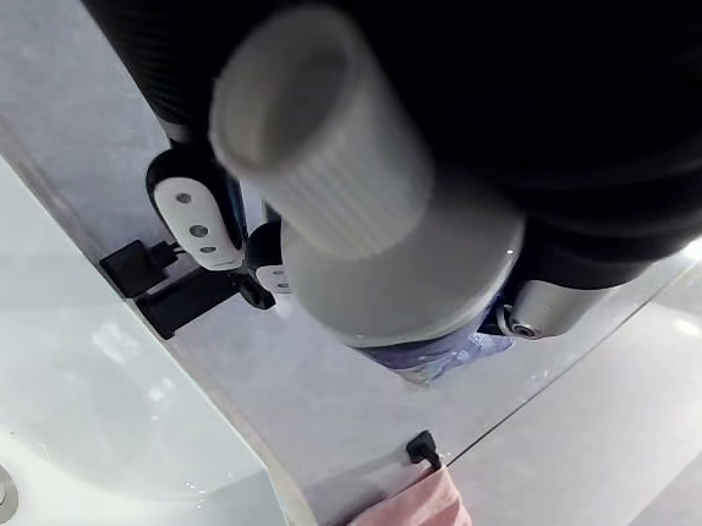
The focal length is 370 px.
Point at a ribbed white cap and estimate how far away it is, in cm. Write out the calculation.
Pixel: (312, 130)
Edges: (242, 182), (393, 98)
Size in pixels = sqrt((393 - 242)**2 + (182 - 98)**2) = 173 px
Actual size ~ 2.6 cm
Distance = focal length * actual size / size in pixels = 370 * 2.6 / 173 = 5.6 cm
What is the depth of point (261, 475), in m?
0.390
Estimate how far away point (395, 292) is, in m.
0.075
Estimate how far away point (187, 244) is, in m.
0.114
